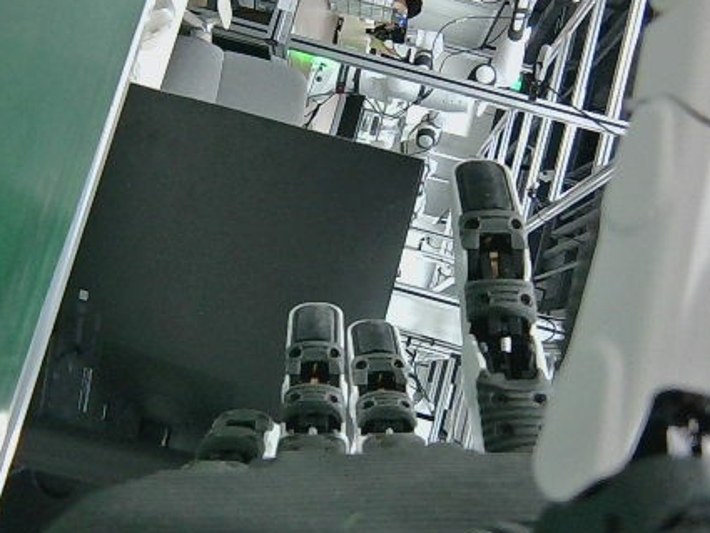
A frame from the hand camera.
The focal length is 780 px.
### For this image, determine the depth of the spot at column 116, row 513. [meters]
The camera is 0.083 meters from the spot at column 116, row 513.

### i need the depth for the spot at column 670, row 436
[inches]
I'd say 2.7 inches.

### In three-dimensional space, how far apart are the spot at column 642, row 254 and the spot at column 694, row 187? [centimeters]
They're about 0.7 centimeters apart.

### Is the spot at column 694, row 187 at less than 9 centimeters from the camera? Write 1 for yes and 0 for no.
1

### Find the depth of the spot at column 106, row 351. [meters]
Its depth is about 0.588 meters.

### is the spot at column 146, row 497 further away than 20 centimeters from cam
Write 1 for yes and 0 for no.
0

